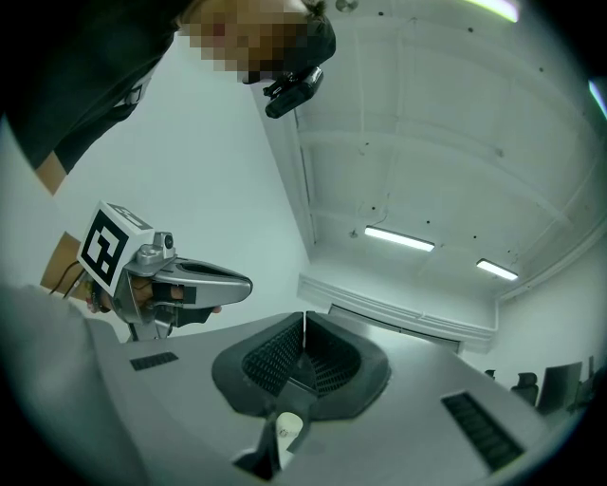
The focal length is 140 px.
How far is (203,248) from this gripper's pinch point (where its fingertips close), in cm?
120.3

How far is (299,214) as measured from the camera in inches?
114.05

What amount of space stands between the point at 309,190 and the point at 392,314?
3153 mm

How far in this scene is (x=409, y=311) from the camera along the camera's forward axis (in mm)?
2325

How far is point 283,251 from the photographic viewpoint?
227.0cm

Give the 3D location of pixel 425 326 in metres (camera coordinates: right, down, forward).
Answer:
(2.623, 1.760, 2.254)

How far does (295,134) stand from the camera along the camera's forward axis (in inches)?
74.65

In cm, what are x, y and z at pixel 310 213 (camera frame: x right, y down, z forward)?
(19.0, -68.7, 320.6)

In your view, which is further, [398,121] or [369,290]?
[369,290]

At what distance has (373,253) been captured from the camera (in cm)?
337.8

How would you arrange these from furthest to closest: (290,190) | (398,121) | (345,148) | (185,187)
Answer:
(290,190)
(345,148)
(398,121)
(185,187)

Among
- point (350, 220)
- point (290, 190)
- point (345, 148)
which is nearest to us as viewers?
point (345, 148)

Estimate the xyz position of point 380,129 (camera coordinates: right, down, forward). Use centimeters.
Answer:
(106.7, -154.7, 150.9)

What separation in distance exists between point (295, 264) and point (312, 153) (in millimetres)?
2096

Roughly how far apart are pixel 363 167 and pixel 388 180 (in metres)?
0.45

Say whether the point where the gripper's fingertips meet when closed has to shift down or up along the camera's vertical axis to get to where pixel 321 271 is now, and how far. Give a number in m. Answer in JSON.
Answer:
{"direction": "down", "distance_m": 0.646}

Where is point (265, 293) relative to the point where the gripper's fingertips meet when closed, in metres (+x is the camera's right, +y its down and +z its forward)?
(-0.543, 0.694, 1.928)

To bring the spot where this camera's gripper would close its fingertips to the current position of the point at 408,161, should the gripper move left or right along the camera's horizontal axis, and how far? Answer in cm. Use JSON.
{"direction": "right", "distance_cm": 155.0}

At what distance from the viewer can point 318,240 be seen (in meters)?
3.99

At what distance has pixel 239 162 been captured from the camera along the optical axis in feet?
3.70

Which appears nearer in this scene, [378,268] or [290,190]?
[290,190]

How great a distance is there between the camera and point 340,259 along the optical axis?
11.629 ft

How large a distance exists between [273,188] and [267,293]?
1521 mm

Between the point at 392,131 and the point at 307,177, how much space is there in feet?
5.22

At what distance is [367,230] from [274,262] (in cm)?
160.7

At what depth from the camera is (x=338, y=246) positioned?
3793 mm
